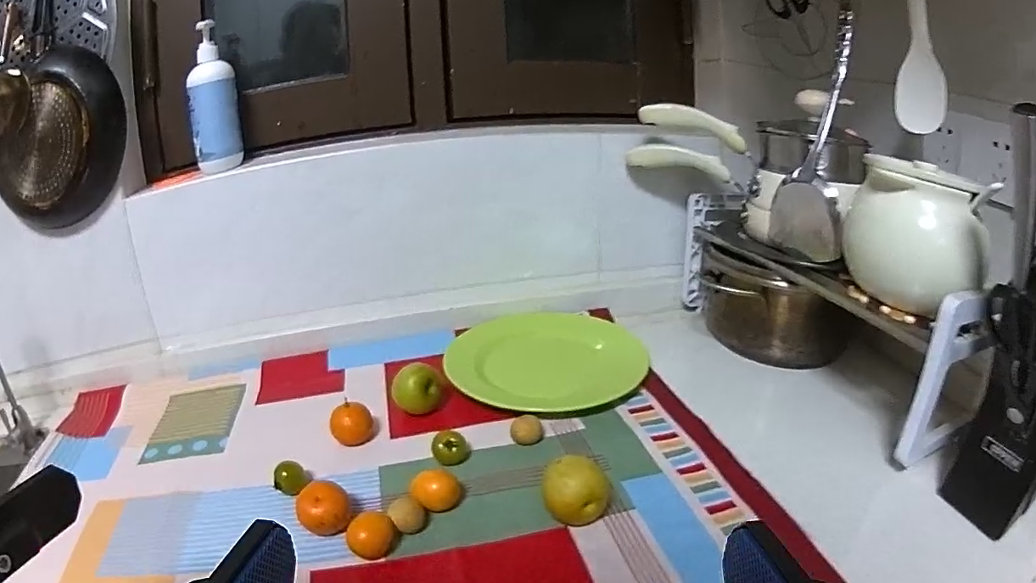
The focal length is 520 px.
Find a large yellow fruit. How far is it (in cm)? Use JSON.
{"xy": [574, 486], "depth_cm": 34.8}
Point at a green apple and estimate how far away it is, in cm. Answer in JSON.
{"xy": [418, 386], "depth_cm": 48.4}
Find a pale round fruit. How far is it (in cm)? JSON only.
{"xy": [409, 517], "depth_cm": 35.7}
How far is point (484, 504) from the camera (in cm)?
39.2
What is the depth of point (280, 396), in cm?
54.5
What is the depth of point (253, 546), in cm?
9.2
